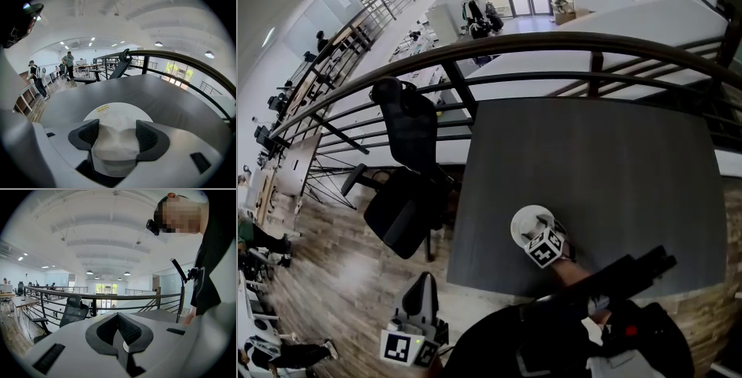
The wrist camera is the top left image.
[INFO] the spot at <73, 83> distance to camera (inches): 84.9
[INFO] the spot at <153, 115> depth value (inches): 4.9
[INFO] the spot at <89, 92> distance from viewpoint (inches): 8.3
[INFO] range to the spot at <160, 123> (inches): 4.1
